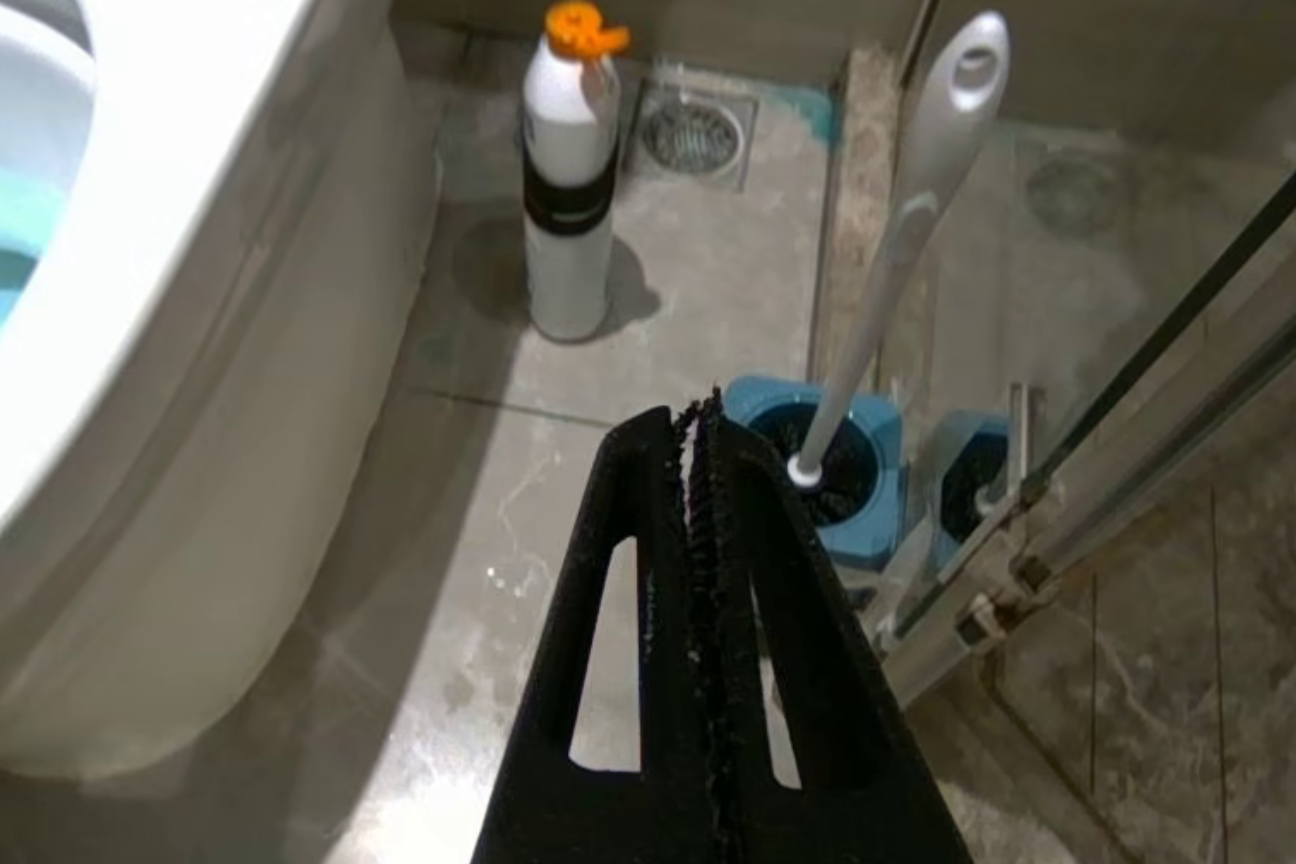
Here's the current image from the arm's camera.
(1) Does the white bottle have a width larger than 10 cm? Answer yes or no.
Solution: no
